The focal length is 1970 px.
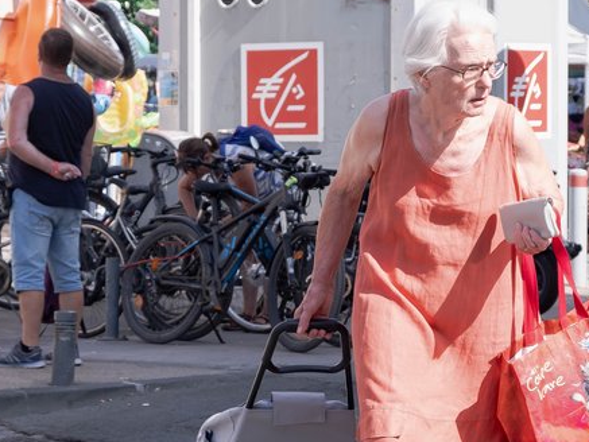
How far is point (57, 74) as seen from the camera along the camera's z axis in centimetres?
1131

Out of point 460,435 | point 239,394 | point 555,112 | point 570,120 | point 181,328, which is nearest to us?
point 460,435

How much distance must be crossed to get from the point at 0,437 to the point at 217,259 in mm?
3189

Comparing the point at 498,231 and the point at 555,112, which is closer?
the point at 498,231

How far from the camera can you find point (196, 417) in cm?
997

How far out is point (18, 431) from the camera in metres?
9.75

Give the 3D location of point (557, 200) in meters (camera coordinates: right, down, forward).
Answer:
(0.70, -0.06, 5.26)

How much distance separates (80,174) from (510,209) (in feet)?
20.9

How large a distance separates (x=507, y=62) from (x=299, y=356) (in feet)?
14.3

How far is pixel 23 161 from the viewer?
1100 cm

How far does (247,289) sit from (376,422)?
7.80 metres

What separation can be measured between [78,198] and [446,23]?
6403 millimetres

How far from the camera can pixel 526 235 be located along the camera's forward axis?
5.01 m

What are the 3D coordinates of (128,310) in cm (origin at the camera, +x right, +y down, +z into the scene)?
(-106, 58, 1275)

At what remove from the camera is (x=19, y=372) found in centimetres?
1109

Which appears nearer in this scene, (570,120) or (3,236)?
(3,236)

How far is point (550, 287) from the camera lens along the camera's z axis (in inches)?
432

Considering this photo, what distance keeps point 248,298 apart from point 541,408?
7904 mm

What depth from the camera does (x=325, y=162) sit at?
48.5 ft

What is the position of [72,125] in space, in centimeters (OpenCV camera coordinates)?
(-124, -53, 1116)

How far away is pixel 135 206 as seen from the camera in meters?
14.3

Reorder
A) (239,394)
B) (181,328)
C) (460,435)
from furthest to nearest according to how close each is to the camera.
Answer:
(181,328) > (239,394) > (460,435)
